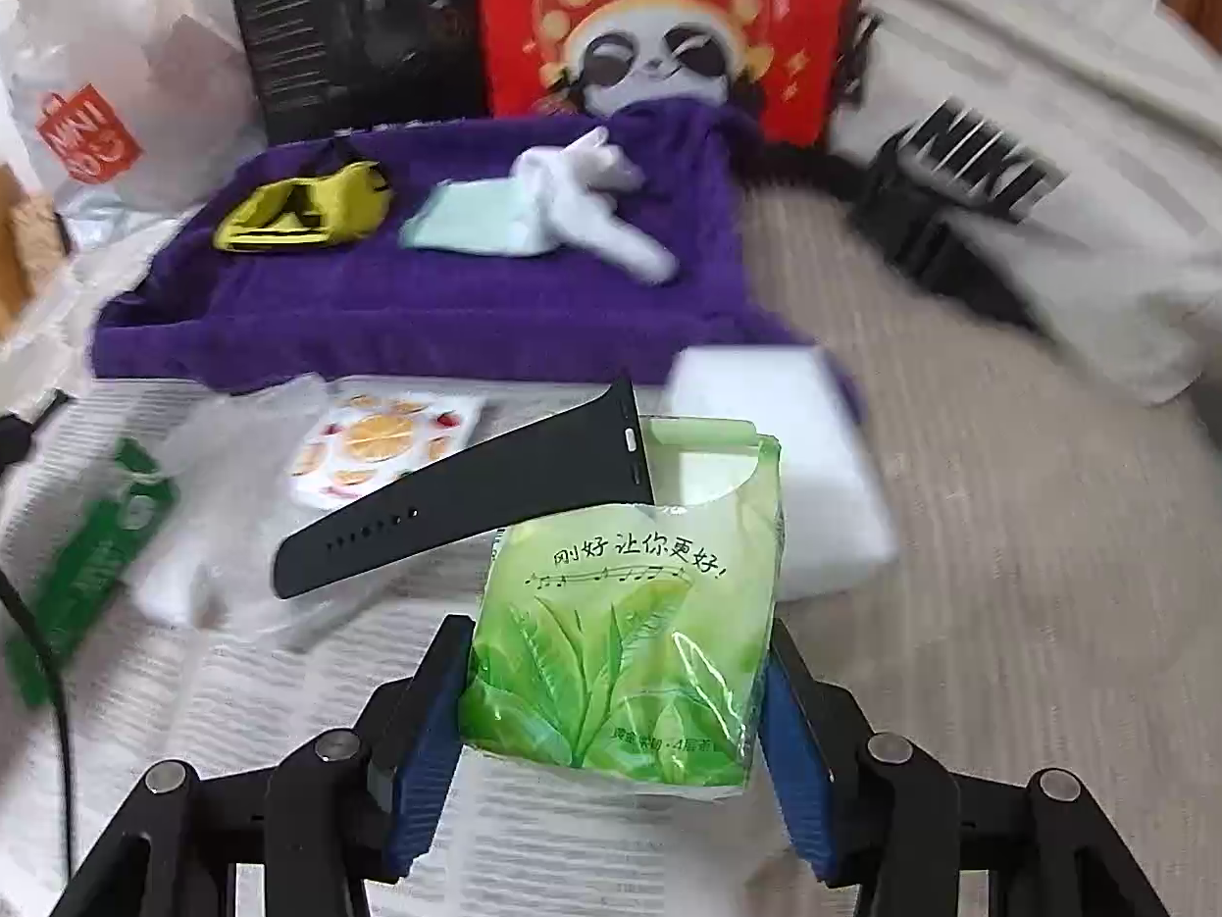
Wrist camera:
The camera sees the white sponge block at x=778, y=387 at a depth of 7.4 inches.
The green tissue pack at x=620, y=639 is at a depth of 4.0 inches.
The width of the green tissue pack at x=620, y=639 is 2.1 inches.
